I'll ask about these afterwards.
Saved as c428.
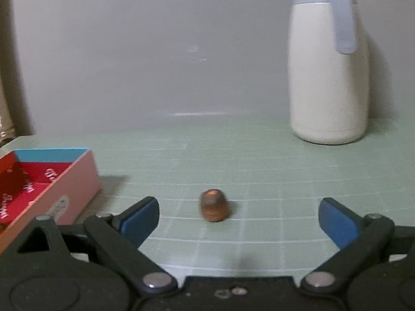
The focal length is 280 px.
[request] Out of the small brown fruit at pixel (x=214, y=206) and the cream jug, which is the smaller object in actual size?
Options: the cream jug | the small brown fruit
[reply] the small brown fruit
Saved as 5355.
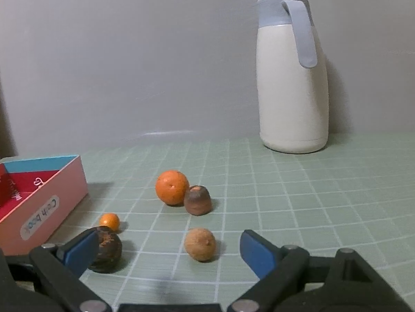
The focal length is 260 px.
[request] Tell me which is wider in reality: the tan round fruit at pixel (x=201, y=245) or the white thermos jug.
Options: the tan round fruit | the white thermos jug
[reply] the white thermos jug
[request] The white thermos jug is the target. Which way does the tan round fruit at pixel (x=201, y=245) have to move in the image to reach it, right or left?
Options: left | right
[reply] right
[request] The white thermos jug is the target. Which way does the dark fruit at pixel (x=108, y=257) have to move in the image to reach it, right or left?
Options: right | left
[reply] right
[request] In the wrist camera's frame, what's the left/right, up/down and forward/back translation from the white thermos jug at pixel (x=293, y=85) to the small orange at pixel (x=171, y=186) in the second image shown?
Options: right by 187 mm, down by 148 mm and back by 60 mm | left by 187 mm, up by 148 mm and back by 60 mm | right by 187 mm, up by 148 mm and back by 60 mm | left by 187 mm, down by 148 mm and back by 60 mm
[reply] left by 187 mm, down by 148 mm and back by 60 mm
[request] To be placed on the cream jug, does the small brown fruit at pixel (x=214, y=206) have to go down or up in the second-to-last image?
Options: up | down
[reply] up
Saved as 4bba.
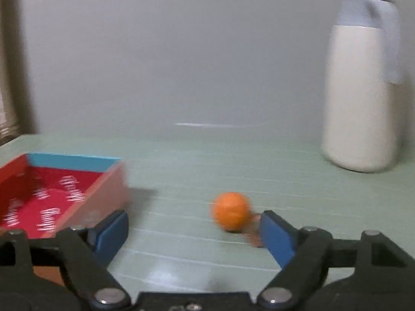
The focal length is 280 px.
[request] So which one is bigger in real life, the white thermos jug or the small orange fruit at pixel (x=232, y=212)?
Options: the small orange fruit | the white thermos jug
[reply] the white thermos jug
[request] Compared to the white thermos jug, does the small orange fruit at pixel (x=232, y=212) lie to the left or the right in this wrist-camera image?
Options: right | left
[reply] left
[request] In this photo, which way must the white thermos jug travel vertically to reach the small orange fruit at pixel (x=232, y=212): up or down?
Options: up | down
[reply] down
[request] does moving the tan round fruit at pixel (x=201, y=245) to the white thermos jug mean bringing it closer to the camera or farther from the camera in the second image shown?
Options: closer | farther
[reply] farther
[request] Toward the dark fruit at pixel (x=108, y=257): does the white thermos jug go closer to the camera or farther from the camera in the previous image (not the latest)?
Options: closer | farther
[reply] closer
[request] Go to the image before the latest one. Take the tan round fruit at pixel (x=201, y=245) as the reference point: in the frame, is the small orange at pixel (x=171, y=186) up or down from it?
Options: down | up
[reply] up
